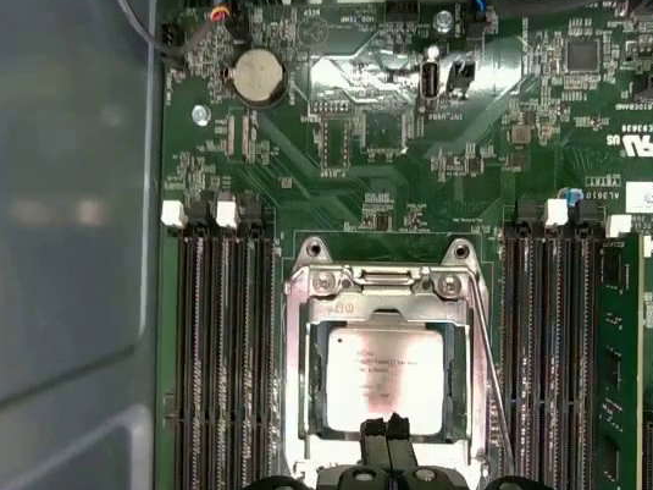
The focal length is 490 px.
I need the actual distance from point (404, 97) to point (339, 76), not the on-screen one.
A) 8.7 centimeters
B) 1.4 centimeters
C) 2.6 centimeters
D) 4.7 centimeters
C
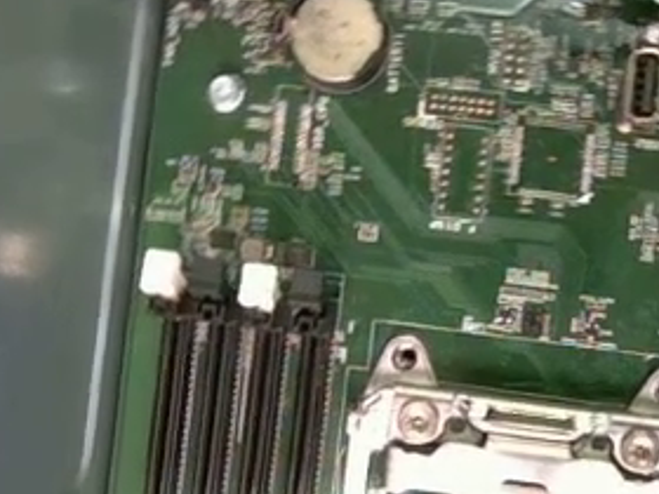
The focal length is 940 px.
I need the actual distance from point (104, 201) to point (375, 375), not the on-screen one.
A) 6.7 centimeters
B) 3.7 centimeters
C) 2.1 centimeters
A
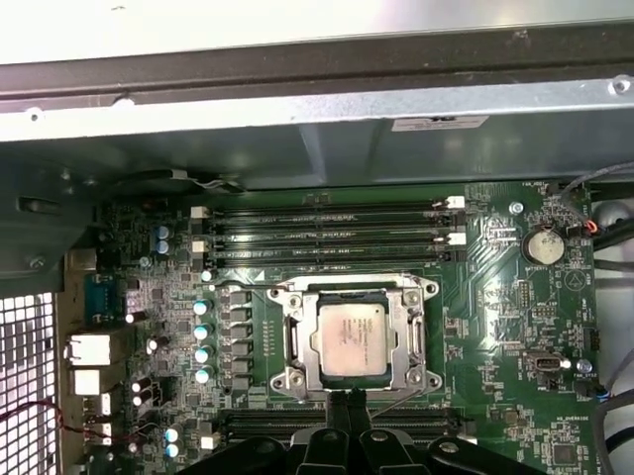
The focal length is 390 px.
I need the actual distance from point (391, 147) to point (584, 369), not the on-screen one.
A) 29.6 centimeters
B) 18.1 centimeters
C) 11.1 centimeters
B
